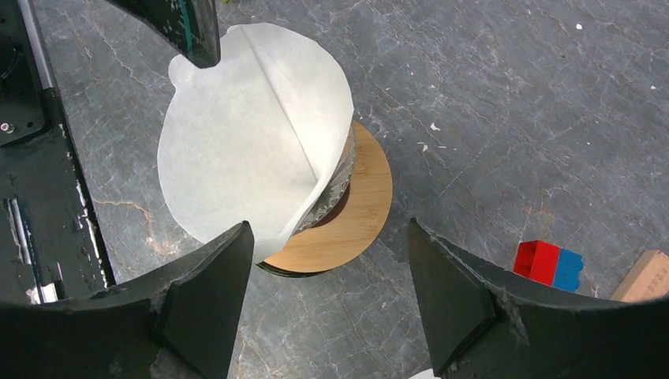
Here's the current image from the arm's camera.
How far should you strafe to line up with the red-and-blue block seen at x=549, y=264?
It comes to 18.5 cm to the right.

How far is the red-and-blue block seen at x=549, y=264 beyond where the jaws currently end, along the gripper axis?
I'd say 5.1 cm.

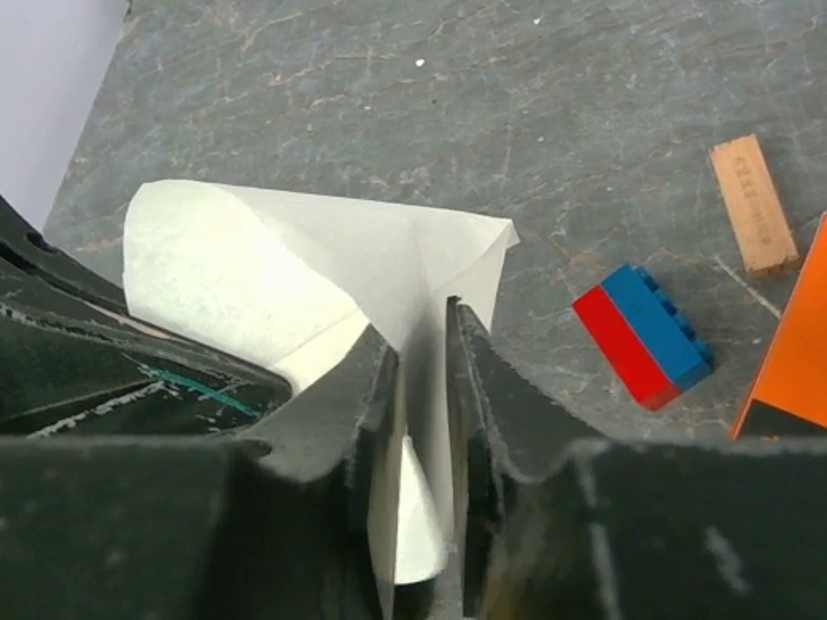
How far should you strafe to line up with the red-and-blue block seen at x=657, y=356?
It comes to 11.2 cm to the right.

How far is the red-and-blue block seen at x=657, y=356 beyond where the jaws currently end, along the gripper axis?
I'd say 8.7 cm.

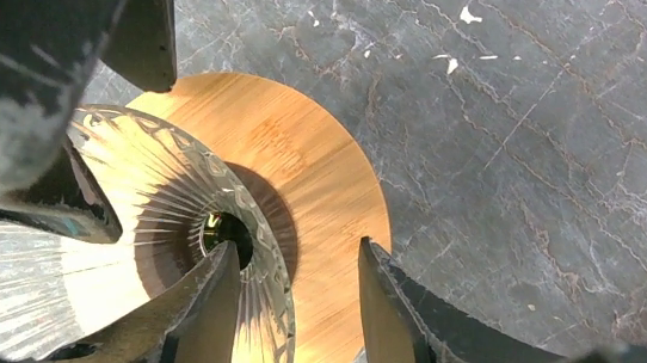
How far should you strafe to line up with the round wooden collar seen at x=294, y=157?
It comes to 0.2 cm to the left.

How far is the round wooden collar seen at x=294, y=157 beyond where the jaws currently end, along the gripper axis?
I'd say 3.6 cm.

